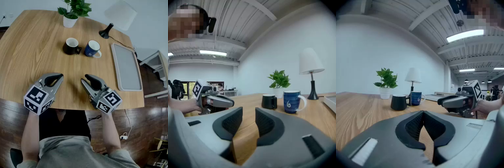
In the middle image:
Input: Quick one: the spot at pixel [236, 66] nearer the lens than the spot at pixel [245, 101]? Answer in JSON.
Output: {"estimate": false}
Input: what's the real distance the black cup located at [269, 101] to the spot at pixel [222, 102]
I need it in m. Round it. Answer in JSON.
Output: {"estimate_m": 0.22}
Input: the depth at the black cup located at [269, 101]? I need it in m. Round it. Answer in JSON.
Output: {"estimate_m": 0.25}
Input: camera to the spot at pixel [224, 40] longer than camera to the spot at pixel [232, 105]? Answer in JSON.
Output: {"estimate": true}
Input: Would you say the spot at pixel [291, 57] is behind the spot at pixel [239, 83], depth-wise, from the camera's view? Answer in JSON.
Output: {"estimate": false}
Input: If I'm looking through this camera, how far away is the spot at pixel [222, 102]? I need it in m. Round it. Answer in JSON.
Output: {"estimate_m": 0.16}
Input: Can you measure the spot at pixel [232, 105] to the spot at pixel [239, 83]? I need it in m. Round it. Answer in JSON.
Output: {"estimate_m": 2.53}
